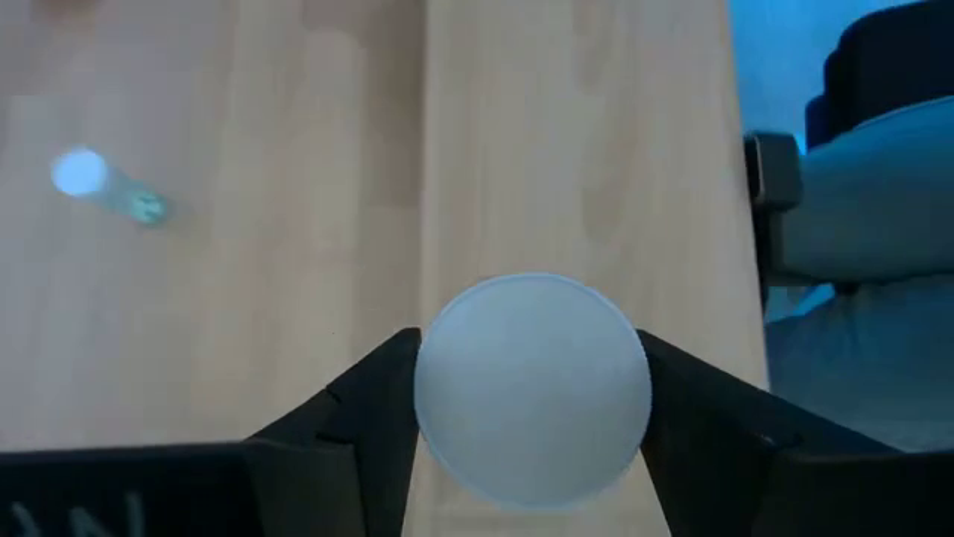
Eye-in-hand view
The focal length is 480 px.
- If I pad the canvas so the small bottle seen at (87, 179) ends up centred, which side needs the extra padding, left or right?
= left
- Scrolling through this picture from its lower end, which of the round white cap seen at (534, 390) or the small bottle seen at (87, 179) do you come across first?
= the round white cap
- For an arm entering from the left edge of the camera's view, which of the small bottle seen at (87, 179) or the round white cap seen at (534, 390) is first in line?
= the small bottle
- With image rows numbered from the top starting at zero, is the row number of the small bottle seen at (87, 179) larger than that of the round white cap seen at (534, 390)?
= no
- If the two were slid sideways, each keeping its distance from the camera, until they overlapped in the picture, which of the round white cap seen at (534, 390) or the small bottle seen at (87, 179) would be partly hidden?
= the small bottle
